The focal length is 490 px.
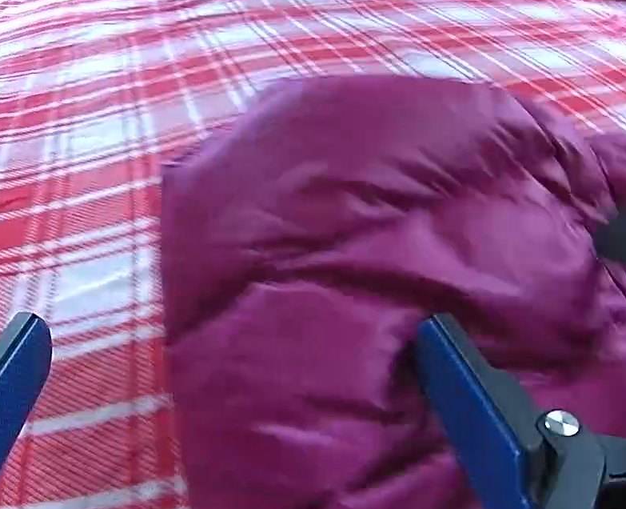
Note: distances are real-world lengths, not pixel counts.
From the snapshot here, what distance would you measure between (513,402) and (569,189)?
0.301 feet

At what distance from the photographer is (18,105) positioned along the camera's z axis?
0.414 meters

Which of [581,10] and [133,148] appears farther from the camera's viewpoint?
[581,10]

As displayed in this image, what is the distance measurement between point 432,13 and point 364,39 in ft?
0.601

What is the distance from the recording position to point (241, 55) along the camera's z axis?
49.2 cm

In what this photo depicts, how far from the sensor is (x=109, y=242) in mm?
270

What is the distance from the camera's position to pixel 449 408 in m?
0.097

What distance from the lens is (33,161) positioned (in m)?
0.335

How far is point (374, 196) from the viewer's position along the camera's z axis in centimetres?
13.7

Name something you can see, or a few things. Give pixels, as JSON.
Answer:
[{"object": "magenta puffer jacket", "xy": [346, 239]}]

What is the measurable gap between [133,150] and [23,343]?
0.916 ft

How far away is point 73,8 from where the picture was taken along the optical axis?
0.711 m

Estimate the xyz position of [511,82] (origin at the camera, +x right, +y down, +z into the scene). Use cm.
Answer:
(21.1, -16.8, 45.9)

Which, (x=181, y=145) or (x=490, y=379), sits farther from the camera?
(x=181, y=145)

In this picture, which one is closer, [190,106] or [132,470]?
[132,470]

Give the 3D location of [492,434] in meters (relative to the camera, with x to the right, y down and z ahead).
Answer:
(0.034, 0.034, 0.083)

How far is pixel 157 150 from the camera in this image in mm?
345

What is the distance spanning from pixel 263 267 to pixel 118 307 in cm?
12.7
